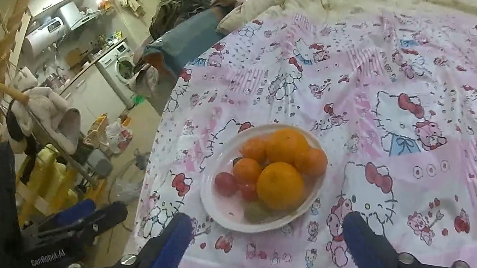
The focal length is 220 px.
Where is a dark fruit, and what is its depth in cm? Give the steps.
Position in the image: (225, 183)
Edge pixels: (219, 173), (232, 195)
Size in pixels = sqrt((232 - 219)^2 + (195 - 173)^2) = 26 px
Actual size ≈ 3.9 cm
Distance = focal length * actual size / size in pixels = 220 * 3.9 / 26 = 33.0 cm
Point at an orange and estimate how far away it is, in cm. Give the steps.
Position in the image: (280, 186)
Edge pixels: (256, 186), (304, 186)
Size in pixels = 304 - 256 = 48 px
Actual size ≈ 6.1 cm
Distance = focal length * actual size / size in pixels = 220 * 6.1 / 48 = 28.0 cm
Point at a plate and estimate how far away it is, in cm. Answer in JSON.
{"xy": [227, 210], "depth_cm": 31.4}
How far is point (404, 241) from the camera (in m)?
0.203
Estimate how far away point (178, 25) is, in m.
0.579
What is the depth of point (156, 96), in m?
0.811
